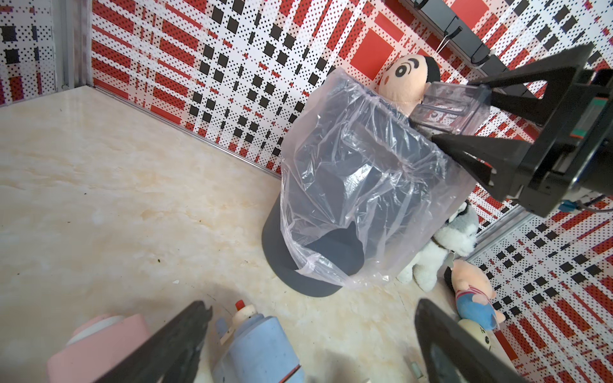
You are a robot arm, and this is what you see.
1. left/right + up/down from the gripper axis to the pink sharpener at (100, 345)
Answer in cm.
14.9 cm left, 7.4 cm down
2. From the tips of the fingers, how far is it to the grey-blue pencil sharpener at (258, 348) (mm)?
142 mm
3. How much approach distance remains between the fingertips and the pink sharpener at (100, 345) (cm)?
2.8 cm
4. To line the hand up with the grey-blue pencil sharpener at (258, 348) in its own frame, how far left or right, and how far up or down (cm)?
4.7 cm left, 12.3 cm down
